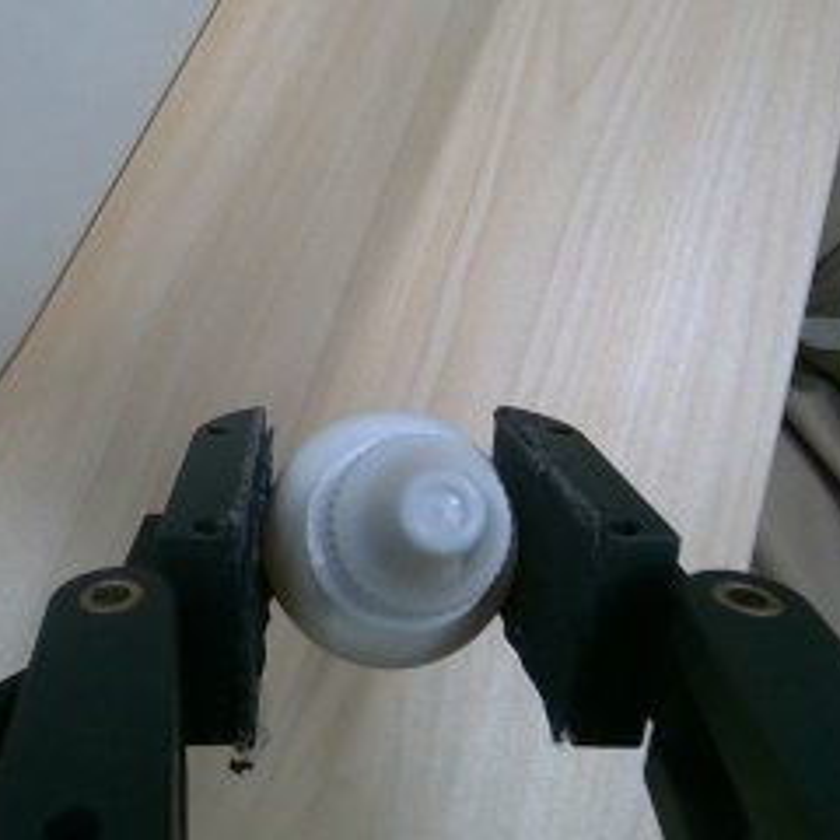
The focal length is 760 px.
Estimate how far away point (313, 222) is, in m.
0.187
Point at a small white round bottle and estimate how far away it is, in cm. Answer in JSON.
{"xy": [397, 540], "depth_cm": 7.8}
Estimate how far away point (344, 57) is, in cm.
19.9
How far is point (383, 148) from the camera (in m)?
0.192
